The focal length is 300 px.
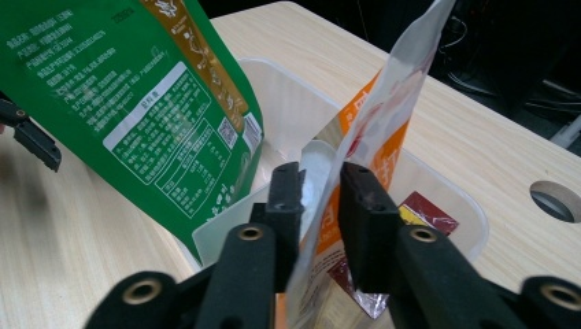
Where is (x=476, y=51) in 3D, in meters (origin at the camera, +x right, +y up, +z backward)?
(0.967, 0.587, -1.537)

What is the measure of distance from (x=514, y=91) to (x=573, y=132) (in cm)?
30.8

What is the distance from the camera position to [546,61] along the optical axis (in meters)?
1.10

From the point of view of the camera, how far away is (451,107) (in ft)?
1.26

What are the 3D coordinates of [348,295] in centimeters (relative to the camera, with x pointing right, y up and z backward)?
(1.9, -4.3, -9.7)

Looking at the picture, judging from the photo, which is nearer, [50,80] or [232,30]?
[50,80]

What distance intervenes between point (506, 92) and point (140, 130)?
5.187 feet

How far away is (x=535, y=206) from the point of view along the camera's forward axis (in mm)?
285

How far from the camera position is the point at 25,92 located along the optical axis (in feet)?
0.41

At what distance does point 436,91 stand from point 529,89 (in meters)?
1.11

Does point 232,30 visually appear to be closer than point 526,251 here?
No

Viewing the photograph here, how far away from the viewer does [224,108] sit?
0.24 meters

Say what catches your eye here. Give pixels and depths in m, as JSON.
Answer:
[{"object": "small dark red sachet", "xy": [418, 213], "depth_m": 0.130}]

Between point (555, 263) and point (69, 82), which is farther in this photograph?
point (555, 263)

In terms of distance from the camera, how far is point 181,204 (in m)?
0.20

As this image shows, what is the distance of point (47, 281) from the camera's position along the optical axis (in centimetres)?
22.6

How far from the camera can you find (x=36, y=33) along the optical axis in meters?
0.13

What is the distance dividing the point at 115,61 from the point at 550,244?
1.184 feet
